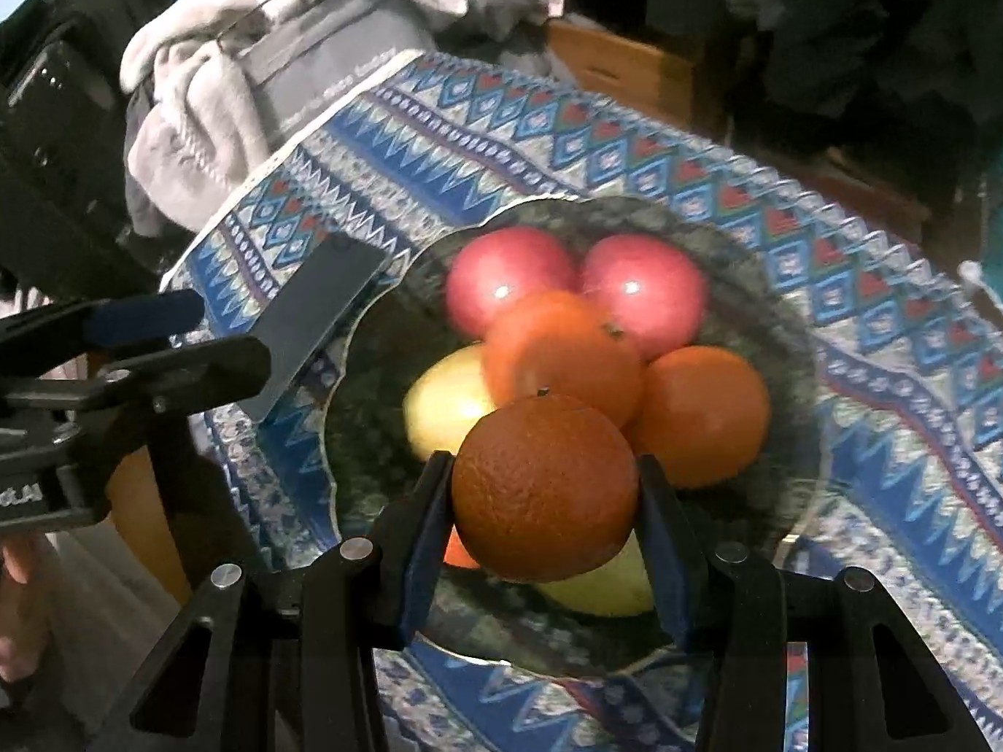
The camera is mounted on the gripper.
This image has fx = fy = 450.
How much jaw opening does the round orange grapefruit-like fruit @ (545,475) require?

44 mm, roughly.

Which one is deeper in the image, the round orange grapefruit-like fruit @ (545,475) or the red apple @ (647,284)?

The red apple, it's more distant.

